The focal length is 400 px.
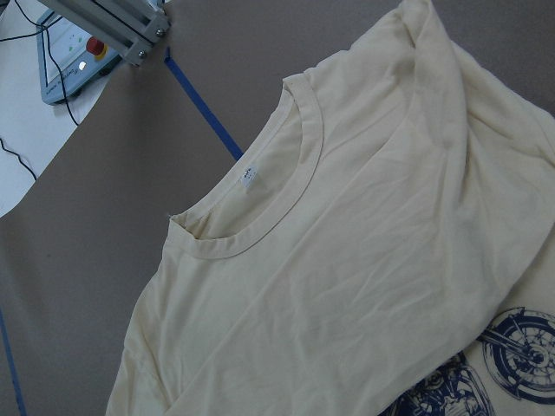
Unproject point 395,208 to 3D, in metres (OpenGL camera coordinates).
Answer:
(0.085, -0.001, -0.294)

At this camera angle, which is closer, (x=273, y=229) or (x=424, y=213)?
(x=424, y=213)

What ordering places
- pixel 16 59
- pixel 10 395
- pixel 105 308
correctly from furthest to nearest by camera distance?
1. pixel 16 59
2. pixel 10 395
3. pixel 105 308

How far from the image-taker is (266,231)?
0.35 m

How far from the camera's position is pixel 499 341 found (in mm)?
248

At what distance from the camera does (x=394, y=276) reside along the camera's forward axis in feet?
0.93

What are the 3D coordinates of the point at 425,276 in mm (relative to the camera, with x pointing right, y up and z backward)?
(100, -48, -273)

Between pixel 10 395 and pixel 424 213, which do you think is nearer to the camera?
pixel 424 213

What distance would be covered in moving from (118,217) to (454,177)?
1.156 feet

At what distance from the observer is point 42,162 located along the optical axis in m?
0.75

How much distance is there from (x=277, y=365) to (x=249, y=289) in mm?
66

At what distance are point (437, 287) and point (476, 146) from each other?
96mm

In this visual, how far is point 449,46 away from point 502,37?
4.2 cm

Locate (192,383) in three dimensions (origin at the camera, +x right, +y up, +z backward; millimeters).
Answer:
(-76, -156, -352)

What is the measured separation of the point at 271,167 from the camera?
35.3cm

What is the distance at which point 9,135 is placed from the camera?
832 mm

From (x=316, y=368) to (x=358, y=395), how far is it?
36mm

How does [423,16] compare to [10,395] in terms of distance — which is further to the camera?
[10,395]

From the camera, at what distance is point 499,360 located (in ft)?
0.81

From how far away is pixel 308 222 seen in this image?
1.078ft

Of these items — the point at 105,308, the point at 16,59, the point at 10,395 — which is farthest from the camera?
the point at 16,59

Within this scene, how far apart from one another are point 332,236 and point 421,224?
68 millimetres

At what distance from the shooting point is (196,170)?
16.02 inches
